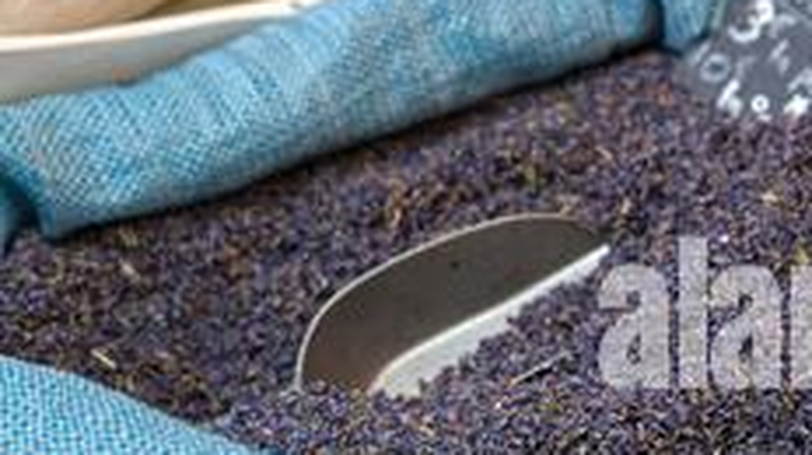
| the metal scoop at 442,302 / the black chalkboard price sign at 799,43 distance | 16.4 cm |
